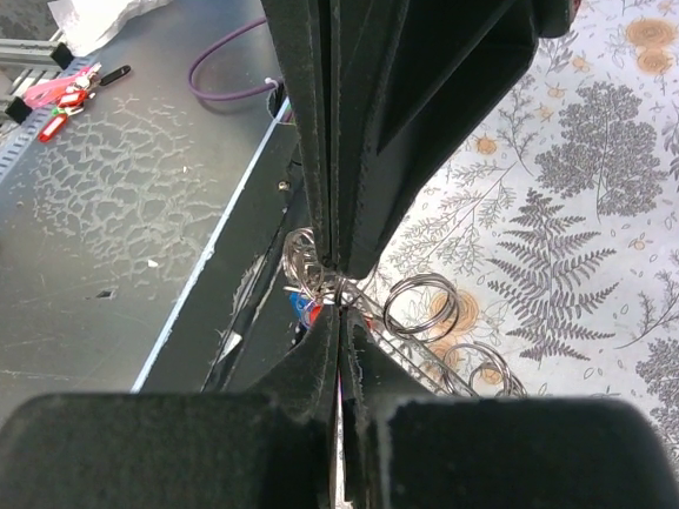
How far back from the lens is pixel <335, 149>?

around 105 millimeters

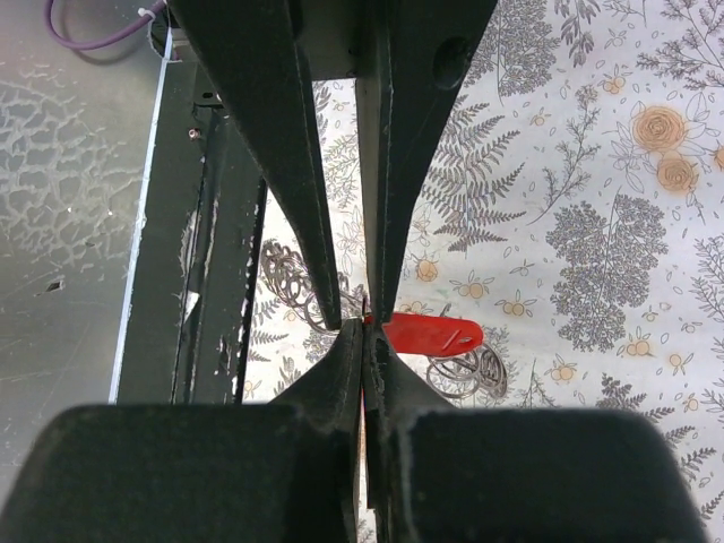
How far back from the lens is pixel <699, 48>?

around 361 millimeters

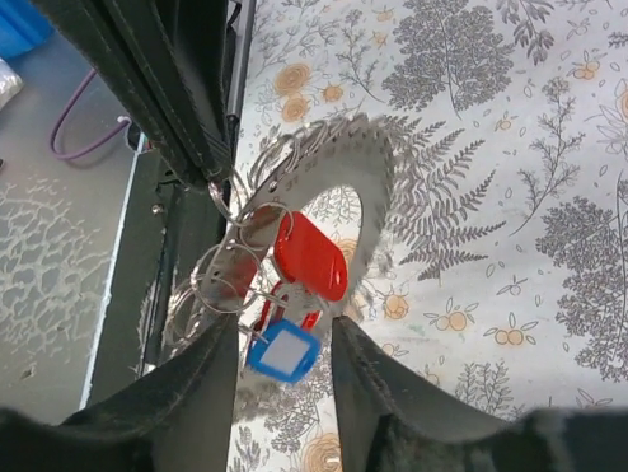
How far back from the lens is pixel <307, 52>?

around 513 millimeters

